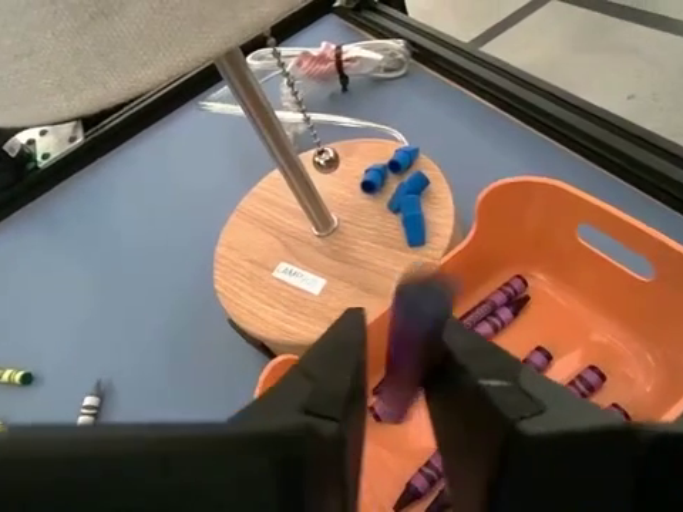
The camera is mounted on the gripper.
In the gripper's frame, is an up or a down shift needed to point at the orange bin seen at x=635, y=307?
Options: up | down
down
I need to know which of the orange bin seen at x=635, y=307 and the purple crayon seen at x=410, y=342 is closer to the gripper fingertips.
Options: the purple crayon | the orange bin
the purple crayon
